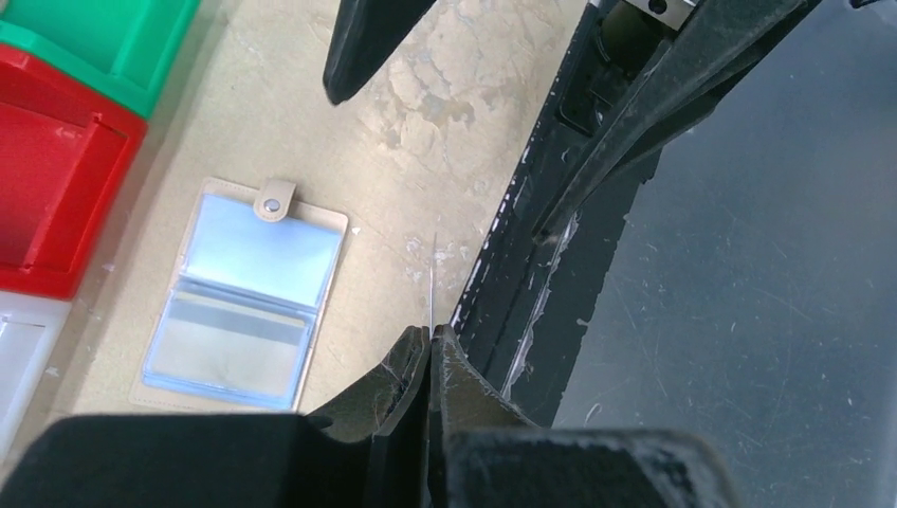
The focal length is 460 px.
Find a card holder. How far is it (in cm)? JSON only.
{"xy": [249, 296], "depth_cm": 32.1}
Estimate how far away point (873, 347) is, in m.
0.48
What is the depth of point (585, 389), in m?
0.38
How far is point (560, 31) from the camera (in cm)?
42.5
